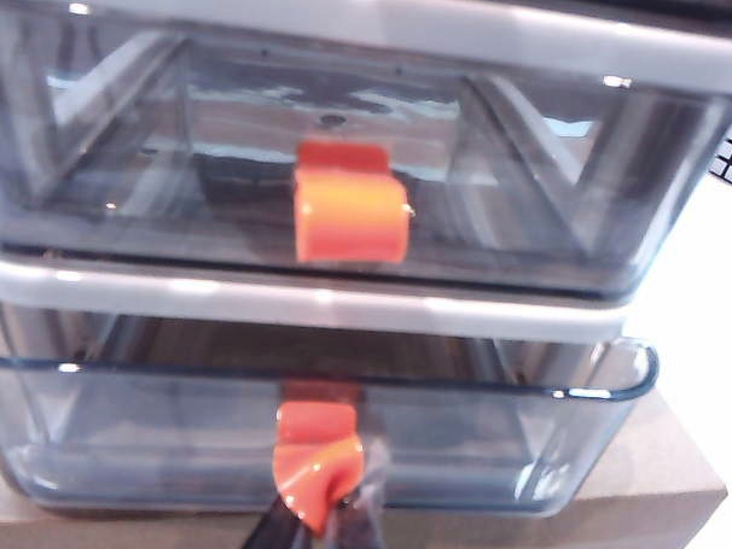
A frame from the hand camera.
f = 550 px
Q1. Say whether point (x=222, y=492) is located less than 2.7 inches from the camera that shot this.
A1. nope

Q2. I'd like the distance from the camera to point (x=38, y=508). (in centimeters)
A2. 13.6 centimeters

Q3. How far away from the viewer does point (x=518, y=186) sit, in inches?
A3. 4.0 inches

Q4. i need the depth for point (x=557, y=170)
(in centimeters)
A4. 10.0 centimeters

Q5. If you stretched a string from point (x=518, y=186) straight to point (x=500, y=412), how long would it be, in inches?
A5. 2.0 inches

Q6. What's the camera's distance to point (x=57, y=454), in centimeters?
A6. 12.7 centimeters

